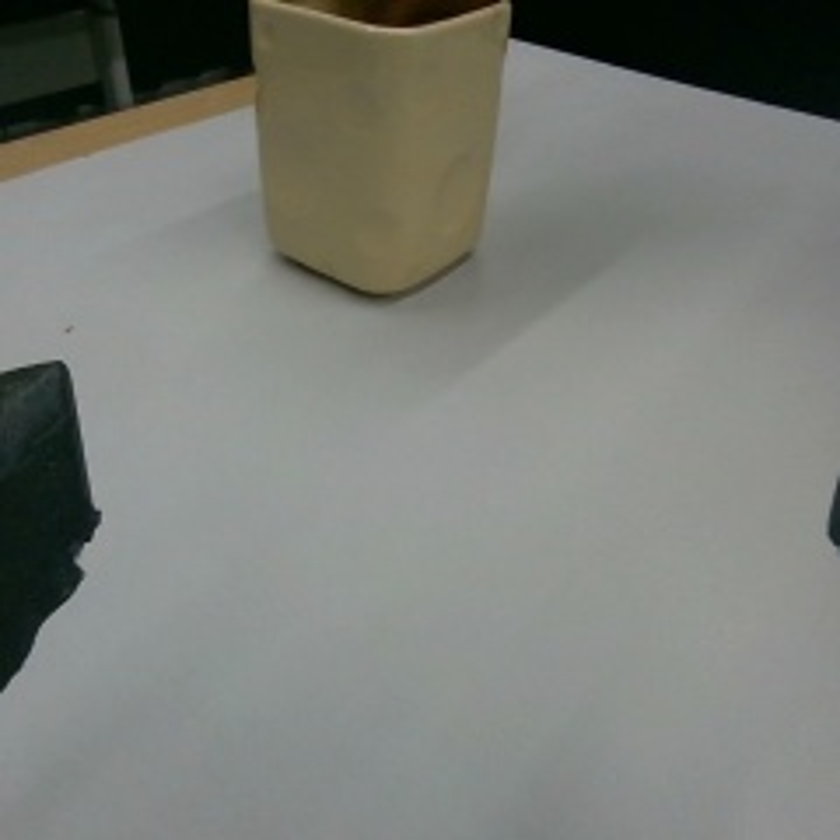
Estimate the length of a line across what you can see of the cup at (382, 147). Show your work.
Actual span ~ 9.6 cm
Edges: (260, 147), (491, 147)
Apparent span = 491 - 260 = 231 px
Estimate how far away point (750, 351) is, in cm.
31.8
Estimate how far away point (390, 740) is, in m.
0.185
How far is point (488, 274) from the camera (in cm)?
35.5
